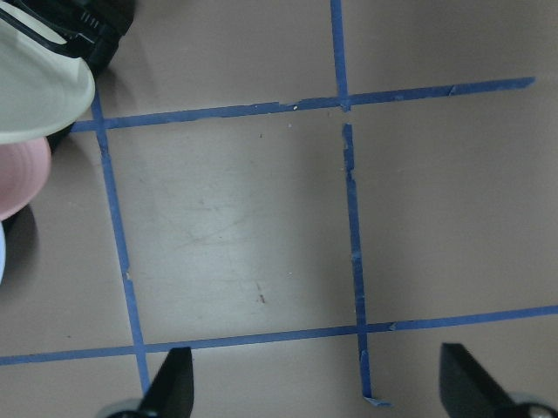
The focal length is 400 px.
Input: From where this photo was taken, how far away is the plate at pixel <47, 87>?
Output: ~34 cm
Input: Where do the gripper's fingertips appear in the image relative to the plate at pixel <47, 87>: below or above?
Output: below
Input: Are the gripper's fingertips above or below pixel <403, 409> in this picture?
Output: above
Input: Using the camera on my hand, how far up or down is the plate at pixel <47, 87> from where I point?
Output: up by 14 cm
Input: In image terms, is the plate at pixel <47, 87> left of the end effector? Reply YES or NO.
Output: YES
